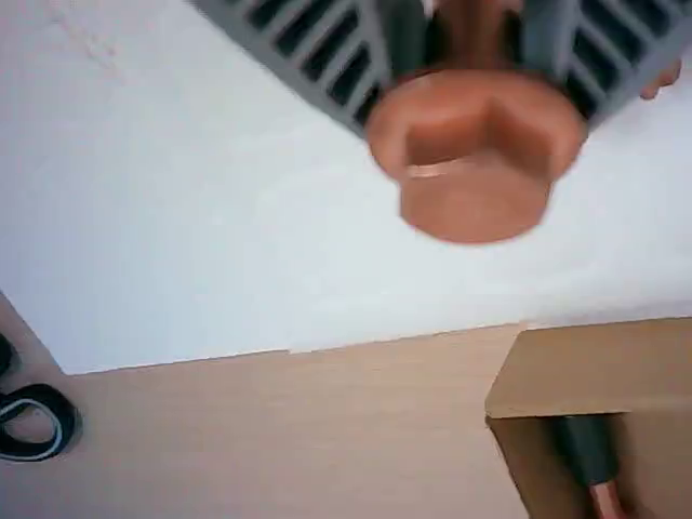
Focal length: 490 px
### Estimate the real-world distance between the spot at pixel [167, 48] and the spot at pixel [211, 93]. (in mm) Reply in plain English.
The estimated distance from the spot at pixel [211, 93] to the spot at pixel [167, 48] is 22 millimeters.

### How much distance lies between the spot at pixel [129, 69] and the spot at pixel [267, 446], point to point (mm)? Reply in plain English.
The actual distance between the spot at pixel [129, 69] and the spot at pixel [267, 446] is close to 173 millimeters.

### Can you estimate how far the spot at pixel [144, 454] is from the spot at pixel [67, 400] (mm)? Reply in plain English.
The 3D distance between the spot at pixel [67, 400] and the spot at pixel [144, 454] comes to 45 millimeters.

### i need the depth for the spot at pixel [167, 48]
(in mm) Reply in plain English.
From where the picture was taken, the spot at pixel [167, 48] is about 182 millimeters away.

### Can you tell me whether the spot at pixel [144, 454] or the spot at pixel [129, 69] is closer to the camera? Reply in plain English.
Between the spot at pixel [144, 454] and the spot at pixel [129, 69], the one more in the foreground is the spot at pixel [129, 69].

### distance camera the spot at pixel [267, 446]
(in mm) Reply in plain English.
Looking through the camera, the spot at pixel [267, 446] is about 232 millimeters away.

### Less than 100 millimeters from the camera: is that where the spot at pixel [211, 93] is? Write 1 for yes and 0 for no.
0

